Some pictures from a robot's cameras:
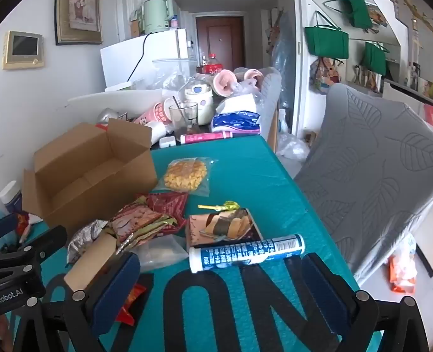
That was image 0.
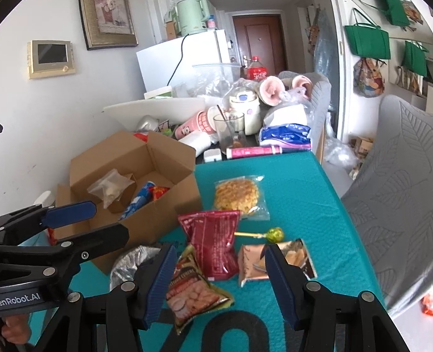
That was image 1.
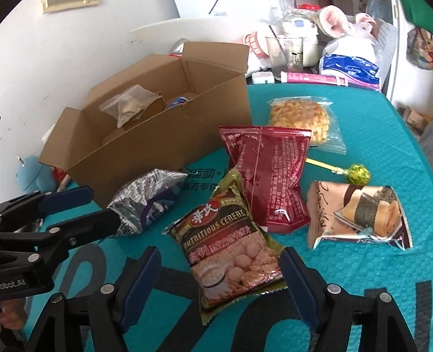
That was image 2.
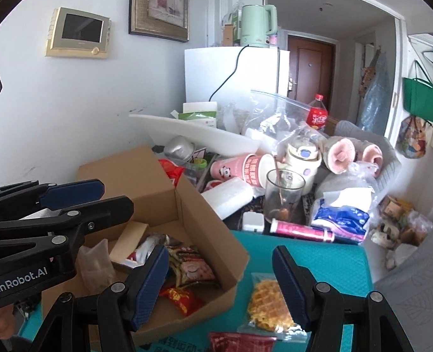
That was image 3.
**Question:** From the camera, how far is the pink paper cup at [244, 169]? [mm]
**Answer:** 477 mm from the camera.

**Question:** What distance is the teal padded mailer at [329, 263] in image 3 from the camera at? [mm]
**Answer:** 305 mm or so.

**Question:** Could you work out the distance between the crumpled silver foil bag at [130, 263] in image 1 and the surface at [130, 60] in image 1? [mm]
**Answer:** Approximately 1199 mm.

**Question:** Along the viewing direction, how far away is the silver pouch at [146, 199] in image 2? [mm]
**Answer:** Around 181 mm.

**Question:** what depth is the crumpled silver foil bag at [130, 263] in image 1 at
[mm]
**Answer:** It's roughly 247 mm from the lens.

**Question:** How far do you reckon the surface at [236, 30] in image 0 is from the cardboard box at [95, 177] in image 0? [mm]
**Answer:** Approximately 4000 mm.

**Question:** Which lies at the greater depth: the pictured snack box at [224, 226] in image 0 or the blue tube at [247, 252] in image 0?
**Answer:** The pictured snack box is the more distant one.

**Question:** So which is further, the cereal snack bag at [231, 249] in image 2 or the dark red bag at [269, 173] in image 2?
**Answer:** I think the dark red bag.

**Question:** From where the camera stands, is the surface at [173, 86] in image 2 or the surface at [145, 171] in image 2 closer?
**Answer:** The surface at [145, 171] in image 2 is closer to the camera.

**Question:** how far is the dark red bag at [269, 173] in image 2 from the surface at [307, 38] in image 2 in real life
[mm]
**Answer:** It comes to 466 mm.

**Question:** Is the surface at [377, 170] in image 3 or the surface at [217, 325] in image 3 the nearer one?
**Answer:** The surface at [217, 325] in image 3 is the nearer one.

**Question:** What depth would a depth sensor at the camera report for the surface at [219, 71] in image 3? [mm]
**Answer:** About 847 mm.

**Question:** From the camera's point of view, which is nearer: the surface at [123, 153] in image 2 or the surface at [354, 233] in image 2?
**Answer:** The surface at [354, 233] in image 2, it seems.

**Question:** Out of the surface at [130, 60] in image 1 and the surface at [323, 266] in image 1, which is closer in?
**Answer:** The surface at [323, 266] in image 1 is the nearer one.

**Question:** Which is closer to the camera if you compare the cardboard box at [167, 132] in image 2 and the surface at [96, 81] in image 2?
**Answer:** The cardboard box at [167, 132] in image 2 is nearer.

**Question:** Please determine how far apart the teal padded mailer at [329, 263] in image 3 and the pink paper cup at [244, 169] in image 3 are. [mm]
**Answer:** approx 293 mm

